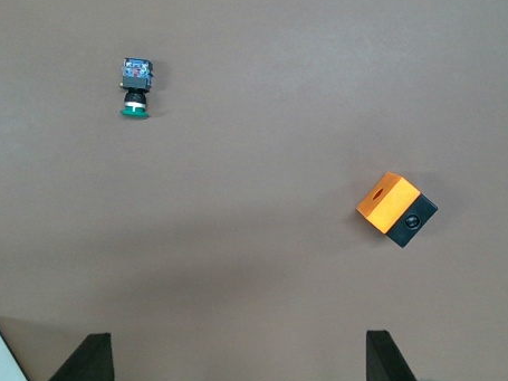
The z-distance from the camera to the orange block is 56.1 cm.
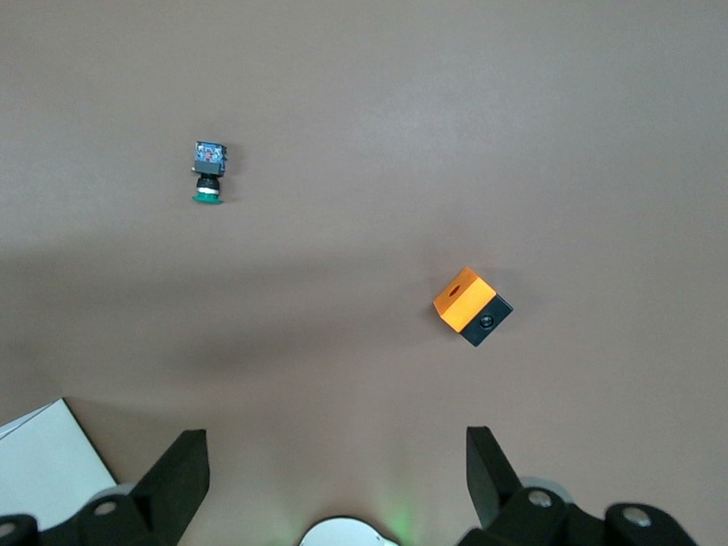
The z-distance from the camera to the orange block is 56.3 cm.
